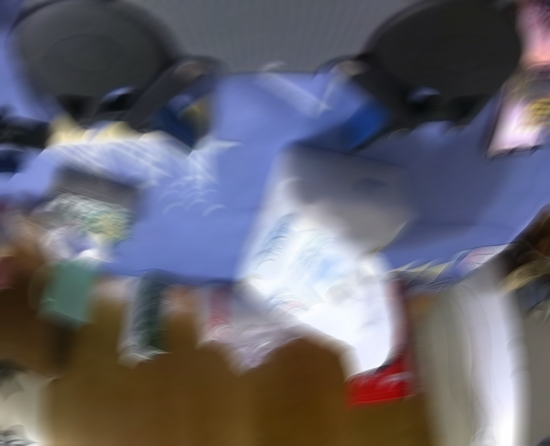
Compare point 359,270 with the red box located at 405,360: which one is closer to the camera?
Point 359,270
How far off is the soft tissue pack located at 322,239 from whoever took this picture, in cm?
13.6 cm
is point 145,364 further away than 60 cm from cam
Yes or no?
No
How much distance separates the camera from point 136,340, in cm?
29.4 cm
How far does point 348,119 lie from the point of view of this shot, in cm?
13.7 cm
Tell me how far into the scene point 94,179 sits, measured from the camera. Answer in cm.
17.0 cm
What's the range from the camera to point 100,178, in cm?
17.0 cm
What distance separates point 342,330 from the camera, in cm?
18.3 cm
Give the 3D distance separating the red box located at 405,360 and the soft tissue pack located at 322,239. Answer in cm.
26.8 cm
